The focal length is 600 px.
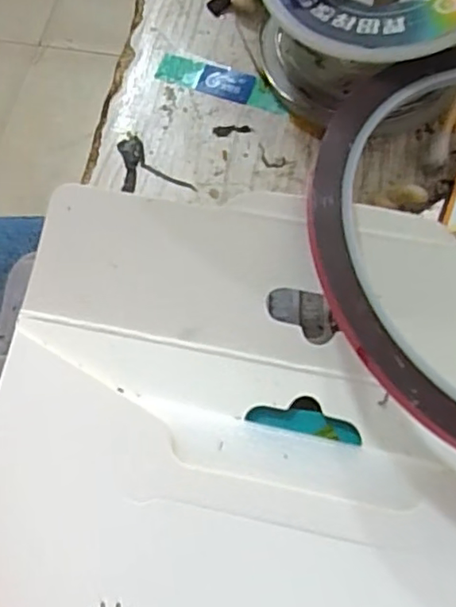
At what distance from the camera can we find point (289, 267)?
11.7 centimetres

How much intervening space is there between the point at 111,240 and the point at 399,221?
2.25 inches

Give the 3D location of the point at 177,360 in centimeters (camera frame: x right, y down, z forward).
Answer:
(-1.0, 1.1, 12.1)

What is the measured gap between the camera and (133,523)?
0.365 ft

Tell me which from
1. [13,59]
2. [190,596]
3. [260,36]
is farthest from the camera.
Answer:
[13,59]

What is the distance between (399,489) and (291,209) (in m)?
0.06

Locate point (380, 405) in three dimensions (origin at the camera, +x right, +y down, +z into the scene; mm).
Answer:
(29, 19, 118)

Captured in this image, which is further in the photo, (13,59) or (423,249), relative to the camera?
(13,59)

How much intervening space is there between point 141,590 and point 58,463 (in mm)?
27

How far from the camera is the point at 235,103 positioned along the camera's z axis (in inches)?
6.18

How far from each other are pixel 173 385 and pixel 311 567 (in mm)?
41

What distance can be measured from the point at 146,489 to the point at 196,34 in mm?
124

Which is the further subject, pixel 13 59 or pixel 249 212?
pixel 13 59

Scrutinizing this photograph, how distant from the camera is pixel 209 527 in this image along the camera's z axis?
111 mm

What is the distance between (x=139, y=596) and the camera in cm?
10.8

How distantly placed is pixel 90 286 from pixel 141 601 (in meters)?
0.06

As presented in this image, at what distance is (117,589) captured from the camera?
0.11m

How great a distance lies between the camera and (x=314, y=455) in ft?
0.38

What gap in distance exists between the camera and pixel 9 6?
1200mm

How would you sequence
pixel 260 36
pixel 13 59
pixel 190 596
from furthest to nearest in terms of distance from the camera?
pixel 13 59 > pixel 260 36 > pixel 190 596

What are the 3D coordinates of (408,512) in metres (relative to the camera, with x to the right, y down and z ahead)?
(0.032, 0.037, 0.111)

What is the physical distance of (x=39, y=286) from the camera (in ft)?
0.40
